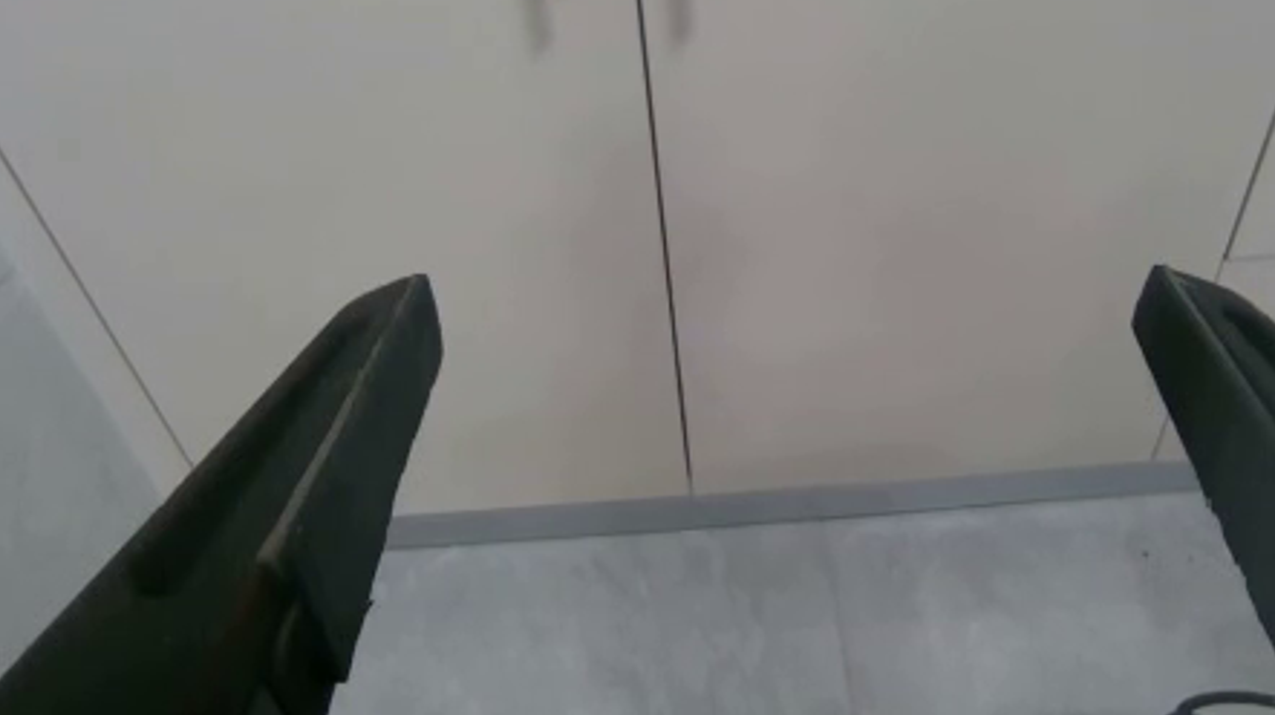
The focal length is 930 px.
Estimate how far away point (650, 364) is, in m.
0.720
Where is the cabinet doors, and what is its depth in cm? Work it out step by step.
Position in the image: (962, 105)
Edges: (664, 151), (1253, 151)
Apparent span = 1253 - 664 = 589 px
Physical span ≈ 40.5 cm
Distance = focal length × physical span / apparent span = 930 × 40.5 / 589 = 63.9 cm
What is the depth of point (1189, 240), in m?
0.685
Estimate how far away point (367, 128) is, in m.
0.567
